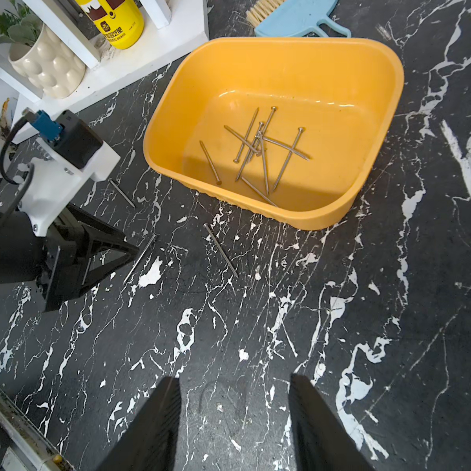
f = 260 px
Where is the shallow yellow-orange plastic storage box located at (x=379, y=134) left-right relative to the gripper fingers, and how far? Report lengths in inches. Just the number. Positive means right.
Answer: 4.3
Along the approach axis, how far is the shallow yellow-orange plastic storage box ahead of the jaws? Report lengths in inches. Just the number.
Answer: 6.0
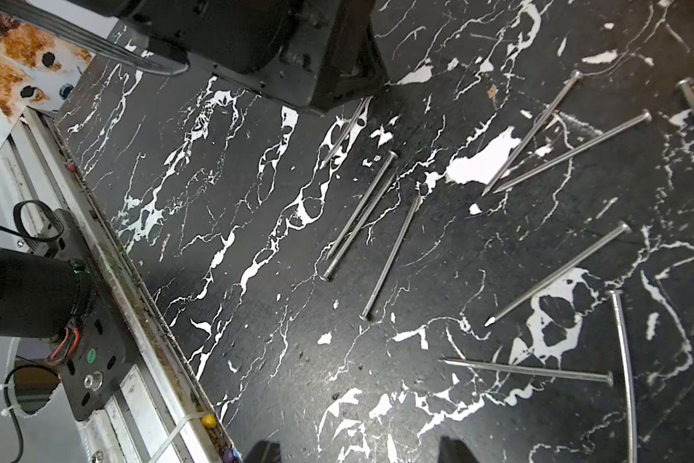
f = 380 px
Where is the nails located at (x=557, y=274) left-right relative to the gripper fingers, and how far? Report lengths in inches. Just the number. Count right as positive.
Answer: 3.7
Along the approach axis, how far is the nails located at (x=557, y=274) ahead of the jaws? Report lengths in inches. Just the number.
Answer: 3.7
